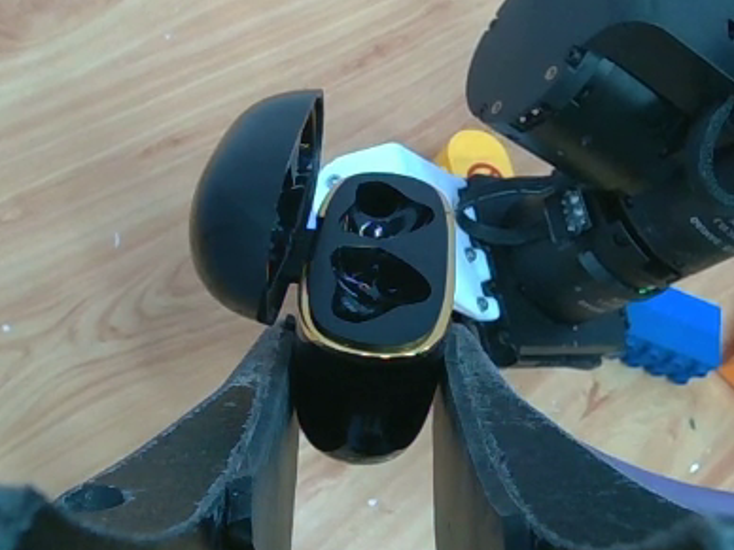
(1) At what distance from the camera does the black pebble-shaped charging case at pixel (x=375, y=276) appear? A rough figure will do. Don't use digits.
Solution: twelve centimetres
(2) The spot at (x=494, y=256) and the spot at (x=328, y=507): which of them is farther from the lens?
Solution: the spot at (x=328, y=507)
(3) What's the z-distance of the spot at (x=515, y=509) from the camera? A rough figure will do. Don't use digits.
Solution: seven centimetres
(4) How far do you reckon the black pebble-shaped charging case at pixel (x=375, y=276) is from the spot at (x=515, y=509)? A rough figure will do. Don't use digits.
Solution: six centimetres
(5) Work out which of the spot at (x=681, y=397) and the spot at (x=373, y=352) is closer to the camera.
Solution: the spot at (x=373, y=352)
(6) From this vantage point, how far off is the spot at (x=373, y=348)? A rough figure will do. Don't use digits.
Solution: eleven centimetres
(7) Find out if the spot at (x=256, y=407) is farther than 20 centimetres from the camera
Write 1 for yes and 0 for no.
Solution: 0
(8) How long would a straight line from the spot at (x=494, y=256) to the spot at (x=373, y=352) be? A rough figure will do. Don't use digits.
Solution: twenty-one centimetres
